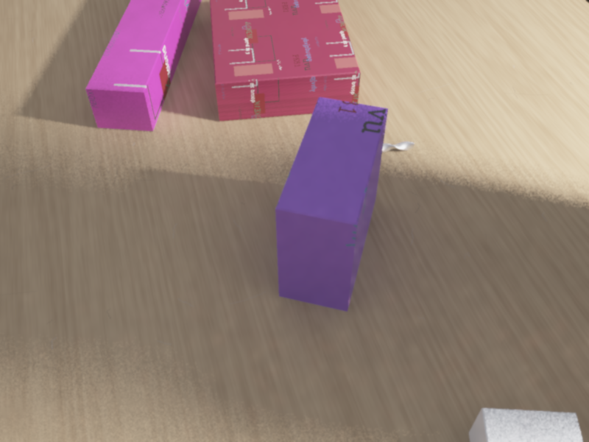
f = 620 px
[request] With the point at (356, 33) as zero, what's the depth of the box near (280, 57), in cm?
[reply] About -8.6 cm.
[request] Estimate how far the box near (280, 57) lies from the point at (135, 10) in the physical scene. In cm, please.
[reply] About 13.7 cm.
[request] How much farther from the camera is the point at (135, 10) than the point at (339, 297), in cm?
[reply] About 15.7 cm.
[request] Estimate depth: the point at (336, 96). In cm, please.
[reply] About 47.9 cm.
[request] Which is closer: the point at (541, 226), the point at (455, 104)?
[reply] The point at (541, 226).
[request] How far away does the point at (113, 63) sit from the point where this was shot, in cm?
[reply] About 47.0 cm.
